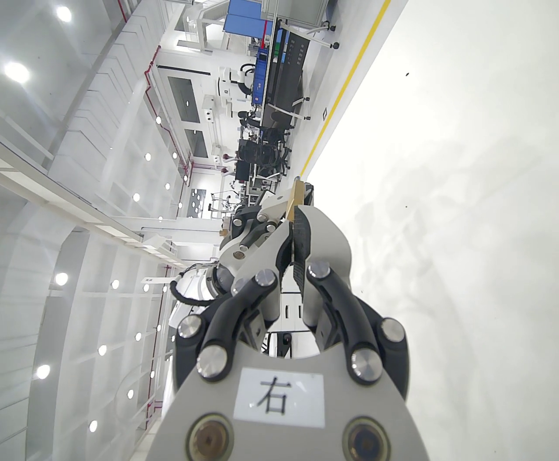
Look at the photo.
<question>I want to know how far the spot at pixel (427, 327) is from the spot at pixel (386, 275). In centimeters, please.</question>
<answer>7.9 centimeters</answer>
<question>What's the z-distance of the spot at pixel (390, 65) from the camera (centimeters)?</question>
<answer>28.4 centimeters</answer>
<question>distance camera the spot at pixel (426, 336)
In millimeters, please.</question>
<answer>214 millimeters</answer>
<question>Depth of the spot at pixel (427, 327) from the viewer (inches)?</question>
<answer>8.4 inches</answer>
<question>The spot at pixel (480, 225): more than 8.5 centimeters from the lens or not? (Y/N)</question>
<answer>Y</answer>
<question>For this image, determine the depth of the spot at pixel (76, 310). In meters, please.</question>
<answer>3.192 meters</answer>
